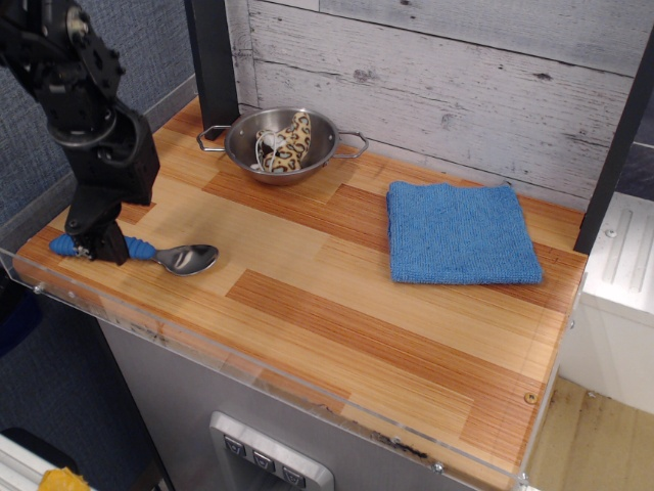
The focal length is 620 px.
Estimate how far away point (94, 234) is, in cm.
39.9
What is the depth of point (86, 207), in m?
0.389
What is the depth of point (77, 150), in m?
0.370
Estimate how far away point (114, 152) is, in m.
0.366
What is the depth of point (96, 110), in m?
0.354
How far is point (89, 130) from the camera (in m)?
0.360
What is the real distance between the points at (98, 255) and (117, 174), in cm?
8.2
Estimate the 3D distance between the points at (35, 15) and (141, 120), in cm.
9.9
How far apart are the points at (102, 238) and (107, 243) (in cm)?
0.6
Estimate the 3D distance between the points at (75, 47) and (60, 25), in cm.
1.8
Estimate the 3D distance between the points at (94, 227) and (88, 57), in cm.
11.8
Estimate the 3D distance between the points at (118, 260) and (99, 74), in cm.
14.1
